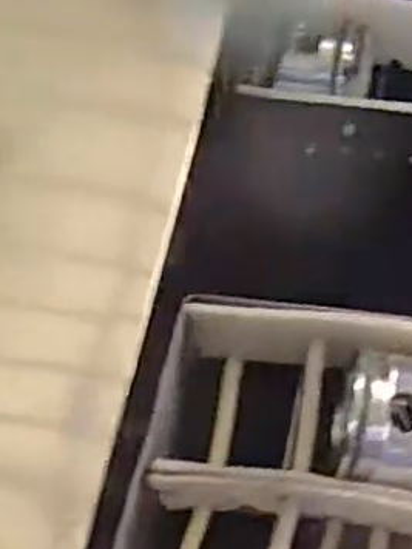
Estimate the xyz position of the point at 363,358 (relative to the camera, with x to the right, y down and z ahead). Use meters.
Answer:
(0.094, 0.050, 0.528)

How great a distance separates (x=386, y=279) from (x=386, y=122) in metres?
0.13

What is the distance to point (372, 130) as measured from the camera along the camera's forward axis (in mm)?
689

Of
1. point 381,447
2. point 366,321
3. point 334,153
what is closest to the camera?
point 381,447

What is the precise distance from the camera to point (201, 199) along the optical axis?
0.70 m

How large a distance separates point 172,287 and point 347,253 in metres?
0.14

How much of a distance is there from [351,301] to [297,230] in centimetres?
7.3

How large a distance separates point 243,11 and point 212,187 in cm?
13.3

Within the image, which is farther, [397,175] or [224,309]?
[397,175]

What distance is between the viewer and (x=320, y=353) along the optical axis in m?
0.58

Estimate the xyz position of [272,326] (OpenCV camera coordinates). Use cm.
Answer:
(4.4, 3.4, 59.2)

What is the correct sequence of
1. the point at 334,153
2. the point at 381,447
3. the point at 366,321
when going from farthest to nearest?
1. the point at 334,153
2. the point at 366,321
3. the point at 381,447

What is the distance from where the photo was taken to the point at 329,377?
0.58 meters

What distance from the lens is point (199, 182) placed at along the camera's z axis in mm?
702

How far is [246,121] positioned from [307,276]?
0.436 ft

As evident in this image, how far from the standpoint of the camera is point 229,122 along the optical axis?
691mm

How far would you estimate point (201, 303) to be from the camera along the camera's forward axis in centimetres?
59.5

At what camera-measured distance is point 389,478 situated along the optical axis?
1.688ft

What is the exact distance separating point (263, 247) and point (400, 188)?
0.391 feet

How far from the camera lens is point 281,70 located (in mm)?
676

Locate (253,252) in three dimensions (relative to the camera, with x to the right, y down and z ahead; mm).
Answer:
(39, -18, 716)

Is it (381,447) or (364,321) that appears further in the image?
(364,321)

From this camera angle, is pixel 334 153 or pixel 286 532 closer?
pixel 286 532
